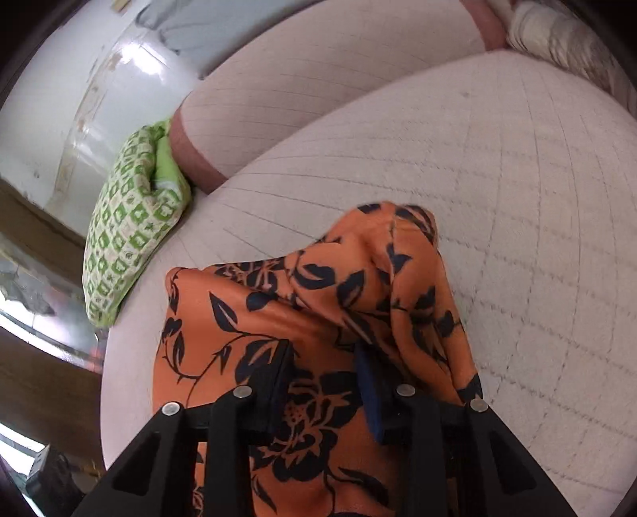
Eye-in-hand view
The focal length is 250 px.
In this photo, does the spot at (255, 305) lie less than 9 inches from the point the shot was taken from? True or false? True
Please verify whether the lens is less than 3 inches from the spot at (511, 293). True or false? False
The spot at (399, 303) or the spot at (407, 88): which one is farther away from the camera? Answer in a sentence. The spot at (407, 88) sits farther back.
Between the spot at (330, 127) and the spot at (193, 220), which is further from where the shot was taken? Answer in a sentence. I think the spot at (193, 220).
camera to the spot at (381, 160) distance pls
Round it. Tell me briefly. 9 inches or so.
